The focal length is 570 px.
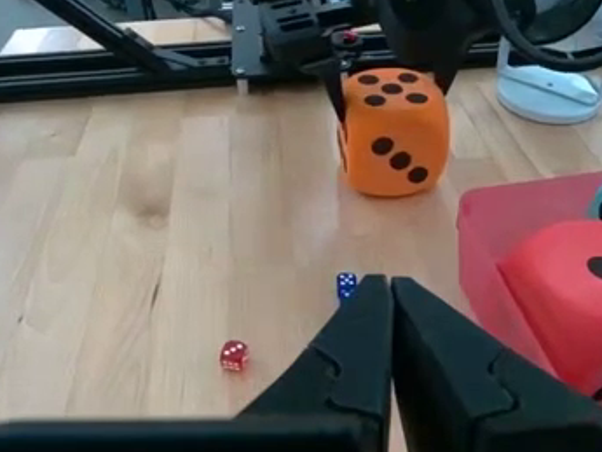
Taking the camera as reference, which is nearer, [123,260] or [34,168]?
[123,260]

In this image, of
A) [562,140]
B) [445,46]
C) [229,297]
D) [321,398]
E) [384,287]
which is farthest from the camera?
[562,140]

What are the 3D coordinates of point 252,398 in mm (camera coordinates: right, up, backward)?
(-28, -102, -342)

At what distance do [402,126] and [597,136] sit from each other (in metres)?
0.232

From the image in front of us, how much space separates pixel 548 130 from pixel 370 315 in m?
0.514

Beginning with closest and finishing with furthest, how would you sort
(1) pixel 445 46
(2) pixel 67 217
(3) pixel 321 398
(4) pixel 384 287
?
(3) pixel 321 398
(4) pixel 384 287
(1) pixel 445 46
(2) pixel 67 217

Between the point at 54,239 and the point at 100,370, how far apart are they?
137mm

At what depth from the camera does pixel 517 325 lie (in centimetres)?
29.9

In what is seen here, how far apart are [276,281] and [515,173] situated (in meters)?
0.236

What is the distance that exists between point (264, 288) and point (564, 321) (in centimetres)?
20.1

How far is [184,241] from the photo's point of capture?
0.445 m

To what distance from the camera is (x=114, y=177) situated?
510 millimetres

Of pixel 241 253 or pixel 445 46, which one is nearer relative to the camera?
pixel 445 46

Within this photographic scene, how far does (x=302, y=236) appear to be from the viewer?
0.441 m

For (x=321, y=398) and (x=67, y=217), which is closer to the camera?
(x=321, y=398)

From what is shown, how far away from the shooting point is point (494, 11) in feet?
1.073

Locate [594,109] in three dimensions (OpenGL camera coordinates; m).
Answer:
(0.291, 0.116, -0.535)

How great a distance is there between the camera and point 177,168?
51.5cm

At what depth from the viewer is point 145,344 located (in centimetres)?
37.5

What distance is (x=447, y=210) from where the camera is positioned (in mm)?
454

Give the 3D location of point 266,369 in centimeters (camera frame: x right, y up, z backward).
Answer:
(-2.1, -8.8, -35.5)

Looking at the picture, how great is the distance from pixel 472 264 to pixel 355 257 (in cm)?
9.6

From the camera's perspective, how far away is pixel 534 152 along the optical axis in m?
0.506
